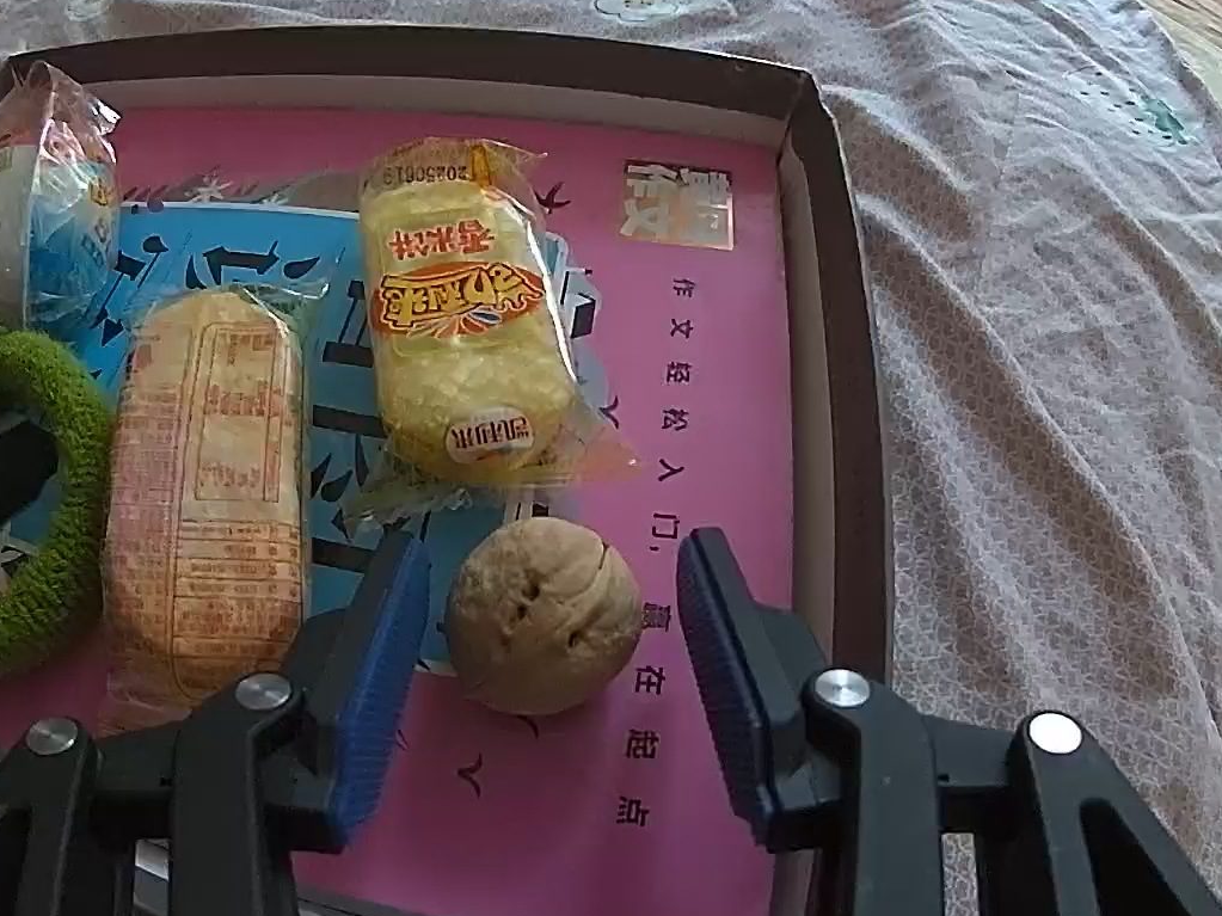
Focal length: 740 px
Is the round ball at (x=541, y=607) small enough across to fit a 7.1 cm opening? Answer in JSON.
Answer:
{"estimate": true}
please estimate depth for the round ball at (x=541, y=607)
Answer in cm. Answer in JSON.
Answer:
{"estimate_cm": 10.5}
